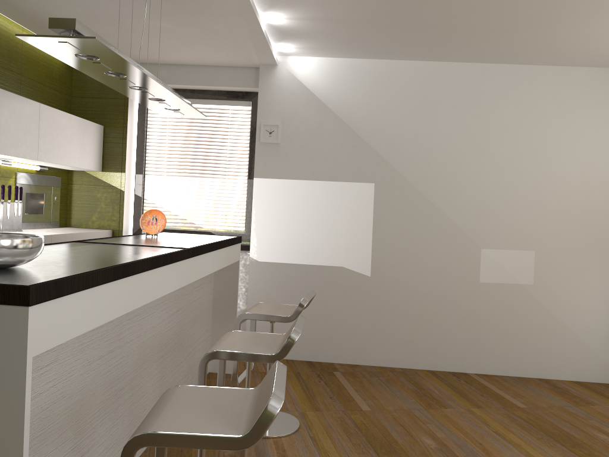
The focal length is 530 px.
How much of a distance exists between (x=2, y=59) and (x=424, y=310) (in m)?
3.99

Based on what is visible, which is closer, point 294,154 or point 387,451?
point 387,451

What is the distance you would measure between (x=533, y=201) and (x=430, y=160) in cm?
97

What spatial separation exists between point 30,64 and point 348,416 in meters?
3.73

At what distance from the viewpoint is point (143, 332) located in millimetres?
2788

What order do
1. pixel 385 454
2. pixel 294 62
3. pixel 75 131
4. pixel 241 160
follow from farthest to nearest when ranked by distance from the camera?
1. pixel 241 160
2. pixel 294 62
3. pixel 75 131
4. pixel 385 454

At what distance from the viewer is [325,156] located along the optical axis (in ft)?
15.6

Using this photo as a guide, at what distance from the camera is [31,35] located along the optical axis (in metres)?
2.05

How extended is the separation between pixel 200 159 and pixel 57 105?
1.35 m

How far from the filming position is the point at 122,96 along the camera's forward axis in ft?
16.4

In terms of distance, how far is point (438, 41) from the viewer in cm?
415

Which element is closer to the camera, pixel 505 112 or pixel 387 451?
pixel 387 451

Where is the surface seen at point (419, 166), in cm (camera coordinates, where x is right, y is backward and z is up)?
(103, -471, 55)

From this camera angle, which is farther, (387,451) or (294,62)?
(294,62)

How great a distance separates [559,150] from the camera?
4617mm

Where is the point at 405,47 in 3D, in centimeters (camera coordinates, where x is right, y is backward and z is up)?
(83, -434, 148)

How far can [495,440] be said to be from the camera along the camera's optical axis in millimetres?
3306

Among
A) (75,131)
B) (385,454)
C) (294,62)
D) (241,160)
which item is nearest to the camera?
(385,454)

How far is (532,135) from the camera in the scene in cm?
463

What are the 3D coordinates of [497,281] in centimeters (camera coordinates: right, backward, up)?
(172, -469, -47)

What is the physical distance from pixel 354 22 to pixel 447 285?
2377mm

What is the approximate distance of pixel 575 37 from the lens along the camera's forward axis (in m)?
3.87

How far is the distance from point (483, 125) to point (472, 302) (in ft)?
5.17
